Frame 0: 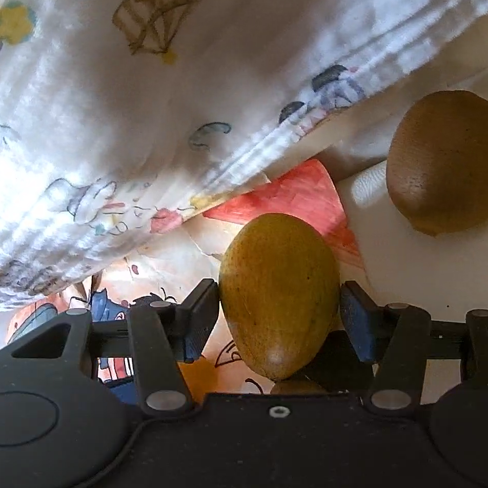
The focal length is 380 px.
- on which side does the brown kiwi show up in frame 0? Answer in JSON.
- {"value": "right"}
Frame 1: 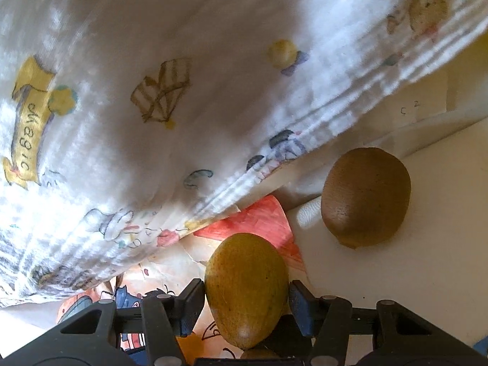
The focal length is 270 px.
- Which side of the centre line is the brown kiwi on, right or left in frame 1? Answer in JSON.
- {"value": "right"}
